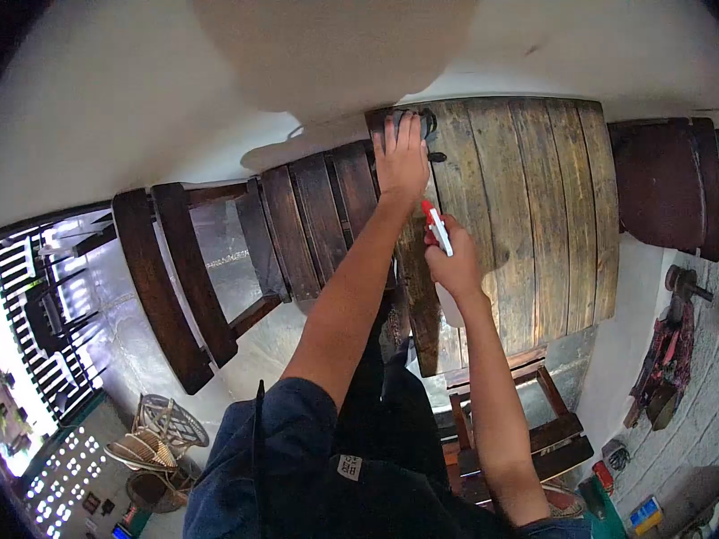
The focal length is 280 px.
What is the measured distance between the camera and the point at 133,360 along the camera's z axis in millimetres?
1714

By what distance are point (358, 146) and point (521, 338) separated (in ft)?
2.243

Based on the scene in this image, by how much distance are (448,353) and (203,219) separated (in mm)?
1274

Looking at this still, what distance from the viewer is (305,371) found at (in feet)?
0.803

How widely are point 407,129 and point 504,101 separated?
9.21 inches

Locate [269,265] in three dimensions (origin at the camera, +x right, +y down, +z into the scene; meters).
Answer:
(-0.303, -0.013, 0.899)

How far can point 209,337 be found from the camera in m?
0.587

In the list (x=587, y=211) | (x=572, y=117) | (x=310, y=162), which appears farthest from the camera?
(x=310, y=162)

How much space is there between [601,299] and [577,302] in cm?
10.1

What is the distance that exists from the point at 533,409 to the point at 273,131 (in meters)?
2.130

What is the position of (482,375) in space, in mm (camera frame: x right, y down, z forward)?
(152, 133, 301)

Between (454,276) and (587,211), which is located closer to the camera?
(454,276)

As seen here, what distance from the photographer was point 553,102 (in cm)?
41.3

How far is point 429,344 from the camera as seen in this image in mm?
589

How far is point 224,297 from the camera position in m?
1.369

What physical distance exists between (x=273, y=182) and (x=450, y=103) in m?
0.579

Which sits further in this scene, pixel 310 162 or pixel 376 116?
pixel 310 162

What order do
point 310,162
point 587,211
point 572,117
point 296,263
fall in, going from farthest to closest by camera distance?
point 296,263, point 310,162, point 587,211, point 572,117

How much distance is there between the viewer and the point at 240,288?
135.5cm

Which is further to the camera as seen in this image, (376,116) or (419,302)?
(419,302)

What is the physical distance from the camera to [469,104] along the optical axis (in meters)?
0.438

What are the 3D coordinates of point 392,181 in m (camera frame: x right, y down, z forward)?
(0.053, -0.143, 0.431)

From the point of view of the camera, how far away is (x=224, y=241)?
1284 millimetres
